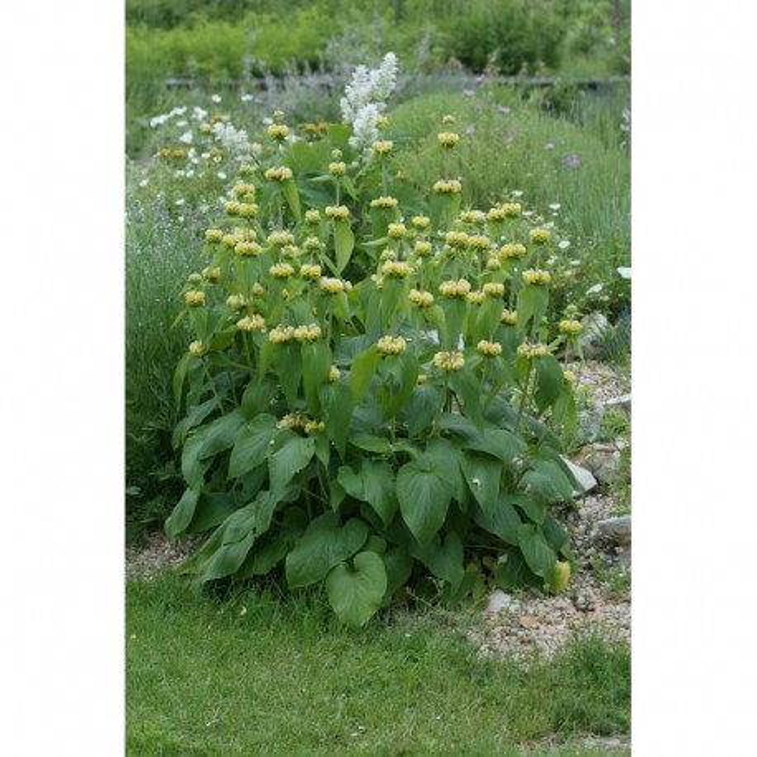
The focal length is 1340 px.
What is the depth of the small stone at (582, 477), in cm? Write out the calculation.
Opposite edges: (562, 457), (584, 494)
Real size: about 13.4 cm
Size in the image = sqrt((584 - 562)^2 + (494 - 457)^2) = 43 px
Distance from the camera = focal length * real size / size in the image = 1340 * 13.4 / 43 = 417.6 cm
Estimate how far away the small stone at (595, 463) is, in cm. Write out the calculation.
Opposite edges: (581, 448), (615, 478)
Real size: about 14.2 cm
Size in the image = sqrt((615 - 581)^2 + (478 - 448)^2) = 45 px
Distance from the camera = focal length * real size / size in the image = 1340 * 14.2 / 45 = 422.8 cm
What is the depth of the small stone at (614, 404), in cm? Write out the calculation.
Opposite edges: (601, 403), (631, 403)
Real size: about 10.0 cm
Size in the image = 631 - 601 = 30 px
Distance from the camera = focal length * real size / size in the image = 1340 * 10.0 / 30 = 446.7 cm
